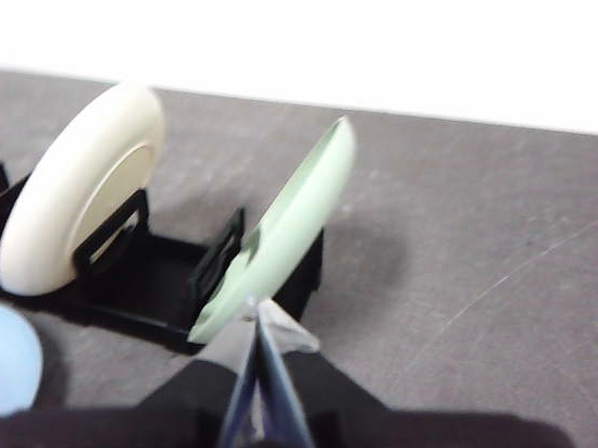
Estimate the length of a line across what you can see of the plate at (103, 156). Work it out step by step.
Actual span ≈ 18.8 cm
Edges: (3, 288), (152, 93)
Span in the image = sqrt((152 - 3)^2 + (288 - 93)^2) = 245 px
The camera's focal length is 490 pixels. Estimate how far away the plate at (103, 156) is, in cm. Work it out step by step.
Distance = focal length * actual span / span in the image = 490 * 18.8 / 245 = 37.6 cm
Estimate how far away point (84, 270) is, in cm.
40.2
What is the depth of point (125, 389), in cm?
37.3
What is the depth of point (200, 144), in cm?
69.6
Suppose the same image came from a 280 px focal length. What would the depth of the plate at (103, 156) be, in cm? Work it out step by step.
Distance = focal length * actual span / span in the image = 280 * 18.8 / 245 = 21.5 cm
